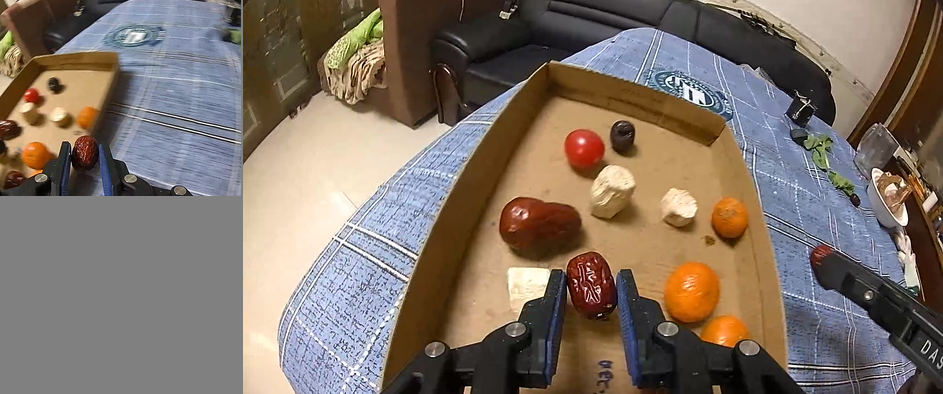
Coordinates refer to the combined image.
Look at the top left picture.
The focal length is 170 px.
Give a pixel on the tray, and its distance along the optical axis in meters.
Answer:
[110, 90], 0.236 meters

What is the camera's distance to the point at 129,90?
26.5cm

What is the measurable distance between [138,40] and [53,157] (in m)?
0.308

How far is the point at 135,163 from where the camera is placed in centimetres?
17.9

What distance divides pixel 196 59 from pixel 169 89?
0.098m

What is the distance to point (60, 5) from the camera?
1.394m

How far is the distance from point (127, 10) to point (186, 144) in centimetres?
50.9

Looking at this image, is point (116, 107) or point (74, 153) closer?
point (74, 153)

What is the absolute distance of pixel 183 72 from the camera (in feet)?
0.876

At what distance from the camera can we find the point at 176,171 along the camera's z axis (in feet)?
0.535

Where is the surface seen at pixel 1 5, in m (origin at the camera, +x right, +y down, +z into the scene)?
(-2.282, -1.979, 2.315)

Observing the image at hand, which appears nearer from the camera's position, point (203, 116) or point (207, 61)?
point (203, 116)

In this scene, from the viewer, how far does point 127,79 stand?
28.2cm

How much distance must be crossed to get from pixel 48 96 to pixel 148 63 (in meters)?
0.196

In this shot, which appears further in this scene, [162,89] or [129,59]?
[129,59]

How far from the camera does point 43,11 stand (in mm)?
1277

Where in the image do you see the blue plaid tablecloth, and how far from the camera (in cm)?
[206,106], 21.2 cm

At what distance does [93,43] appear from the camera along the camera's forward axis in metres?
0.407

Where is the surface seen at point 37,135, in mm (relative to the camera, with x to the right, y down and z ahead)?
(-125, 58, 223)
